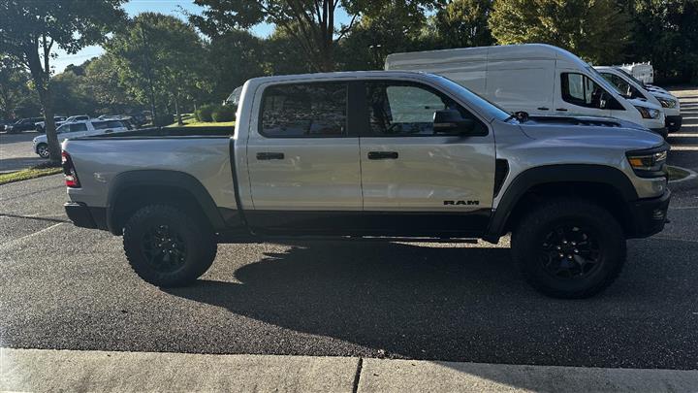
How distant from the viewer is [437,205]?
4176mm

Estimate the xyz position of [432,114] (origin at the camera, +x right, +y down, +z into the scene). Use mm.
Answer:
(708, -688, 4199)

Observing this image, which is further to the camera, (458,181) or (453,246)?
(453,246)

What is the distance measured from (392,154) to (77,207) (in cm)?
307

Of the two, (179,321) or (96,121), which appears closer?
(179,321)

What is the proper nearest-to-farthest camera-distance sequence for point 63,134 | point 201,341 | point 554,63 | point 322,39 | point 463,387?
point 463,387 → point 201,341 → point 554,63 → point 322,39 → point 63,134

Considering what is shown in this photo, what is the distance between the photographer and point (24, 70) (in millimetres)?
17125

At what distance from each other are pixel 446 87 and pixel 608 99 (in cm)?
691

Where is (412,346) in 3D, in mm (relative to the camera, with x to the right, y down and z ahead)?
(445, 1052, 3482)

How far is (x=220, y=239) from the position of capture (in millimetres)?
4785

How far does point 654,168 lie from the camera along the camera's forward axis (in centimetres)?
390

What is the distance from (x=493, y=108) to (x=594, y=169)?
1.02 meters

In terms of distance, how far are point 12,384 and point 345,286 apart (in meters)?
2.60

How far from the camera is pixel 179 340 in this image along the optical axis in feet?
12.2

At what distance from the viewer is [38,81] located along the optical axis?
15.5m

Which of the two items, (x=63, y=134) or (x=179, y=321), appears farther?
(x=63, y=134)

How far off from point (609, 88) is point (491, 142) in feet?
23.3

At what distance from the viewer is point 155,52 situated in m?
41.4

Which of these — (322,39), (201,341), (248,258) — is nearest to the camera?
(201,341)

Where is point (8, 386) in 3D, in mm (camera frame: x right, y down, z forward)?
(-2198, 1225, 3207)

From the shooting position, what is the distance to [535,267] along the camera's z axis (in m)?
4.05

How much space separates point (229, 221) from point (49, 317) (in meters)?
1.68

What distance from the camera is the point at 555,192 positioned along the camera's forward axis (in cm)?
411
